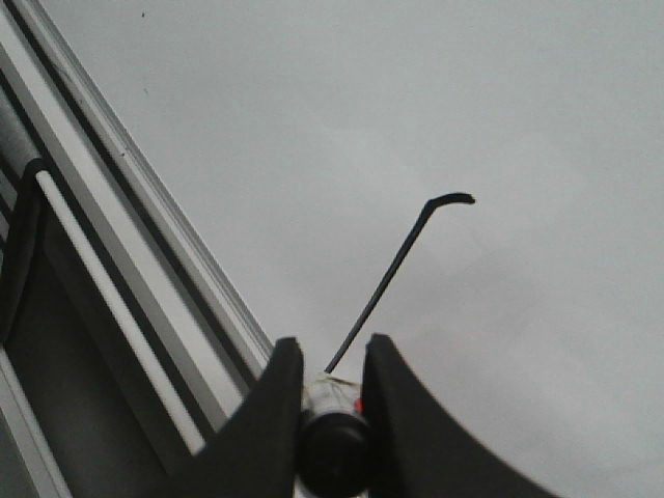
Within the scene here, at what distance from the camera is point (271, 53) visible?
0.28 meters

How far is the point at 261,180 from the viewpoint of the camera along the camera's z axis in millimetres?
258

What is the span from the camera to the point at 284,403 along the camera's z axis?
8.4cm

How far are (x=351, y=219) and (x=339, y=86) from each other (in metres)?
0.07

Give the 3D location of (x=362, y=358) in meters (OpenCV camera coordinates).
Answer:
(0.012, 0.053, 0.225)

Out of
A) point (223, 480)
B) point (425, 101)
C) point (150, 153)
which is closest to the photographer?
point (223, 480)

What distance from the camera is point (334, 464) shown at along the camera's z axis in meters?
0.08

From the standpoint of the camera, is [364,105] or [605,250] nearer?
[605,250]

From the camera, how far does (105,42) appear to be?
0.969ft

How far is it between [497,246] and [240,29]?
18.4 cm

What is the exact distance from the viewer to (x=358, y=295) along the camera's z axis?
234 mm

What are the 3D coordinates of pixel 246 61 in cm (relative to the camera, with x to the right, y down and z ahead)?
(-4.9, -9.6, 27.9)

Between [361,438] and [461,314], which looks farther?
[461,314]

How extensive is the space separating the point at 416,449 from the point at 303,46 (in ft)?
0.80

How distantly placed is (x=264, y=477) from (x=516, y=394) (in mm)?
168

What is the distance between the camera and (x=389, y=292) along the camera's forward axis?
0.23 m

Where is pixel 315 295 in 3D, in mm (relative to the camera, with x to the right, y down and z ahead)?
(-9, 27, 237)

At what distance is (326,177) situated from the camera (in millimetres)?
251

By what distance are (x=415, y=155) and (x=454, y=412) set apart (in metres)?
0.12

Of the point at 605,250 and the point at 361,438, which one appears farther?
the point at 605,250

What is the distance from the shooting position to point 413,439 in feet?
0.24

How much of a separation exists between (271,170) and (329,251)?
5.3 centimetres

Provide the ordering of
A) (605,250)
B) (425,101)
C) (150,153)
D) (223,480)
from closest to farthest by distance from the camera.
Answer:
(223,480) < (605,250) < (425,101) < (150,153)
